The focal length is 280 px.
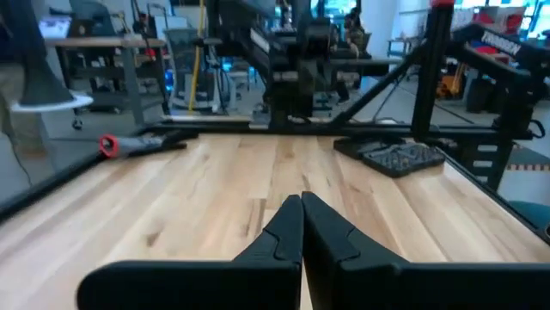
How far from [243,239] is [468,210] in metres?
0.344

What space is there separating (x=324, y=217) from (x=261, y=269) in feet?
0.163

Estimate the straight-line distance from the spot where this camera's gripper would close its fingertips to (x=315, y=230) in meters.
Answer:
0.032

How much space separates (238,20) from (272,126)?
0.587 metres

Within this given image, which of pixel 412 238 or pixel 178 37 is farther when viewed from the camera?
pixel 178 37

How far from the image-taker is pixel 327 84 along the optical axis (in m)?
0.520

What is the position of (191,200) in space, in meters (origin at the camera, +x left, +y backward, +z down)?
(0.141, -0.457, 0.069)

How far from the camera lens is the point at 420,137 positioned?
72.4 cm

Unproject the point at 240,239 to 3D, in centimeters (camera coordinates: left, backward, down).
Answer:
(4.9, -36.7, 10.8)

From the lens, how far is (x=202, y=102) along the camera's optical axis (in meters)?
2.598

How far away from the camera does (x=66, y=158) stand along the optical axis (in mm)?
2669

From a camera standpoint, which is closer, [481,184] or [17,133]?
[481,184]

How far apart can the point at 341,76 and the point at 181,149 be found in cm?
40.3

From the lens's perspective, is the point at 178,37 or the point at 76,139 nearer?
the point at 178,37

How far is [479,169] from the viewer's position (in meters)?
0.739

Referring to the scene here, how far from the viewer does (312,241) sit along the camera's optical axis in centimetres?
8.1

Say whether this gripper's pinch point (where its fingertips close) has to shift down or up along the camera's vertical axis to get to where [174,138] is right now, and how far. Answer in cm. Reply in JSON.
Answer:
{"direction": "up", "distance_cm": 6.9}

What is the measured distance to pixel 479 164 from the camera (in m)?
0.734

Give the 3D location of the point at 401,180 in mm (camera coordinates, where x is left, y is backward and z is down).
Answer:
(-232, -518, 42)

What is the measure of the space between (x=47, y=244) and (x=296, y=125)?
0.581m

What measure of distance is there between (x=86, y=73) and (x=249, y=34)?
357.4 centimetres

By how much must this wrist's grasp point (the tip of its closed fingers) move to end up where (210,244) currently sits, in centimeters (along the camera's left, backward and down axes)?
(9.5, -24.7, 9.2)

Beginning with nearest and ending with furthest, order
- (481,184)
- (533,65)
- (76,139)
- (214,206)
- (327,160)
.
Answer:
(214,206) → (481,184) → (327,160) → (533,65) → (76,139)

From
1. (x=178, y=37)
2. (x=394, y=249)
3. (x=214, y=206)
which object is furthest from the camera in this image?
(x=178, y=37)

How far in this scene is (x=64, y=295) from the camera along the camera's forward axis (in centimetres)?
28.5

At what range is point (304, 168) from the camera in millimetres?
568

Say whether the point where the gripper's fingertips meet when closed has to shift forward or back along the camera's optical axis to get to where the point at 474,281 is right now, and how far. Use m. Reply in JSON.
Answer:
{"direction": "back", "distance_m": 0.075}
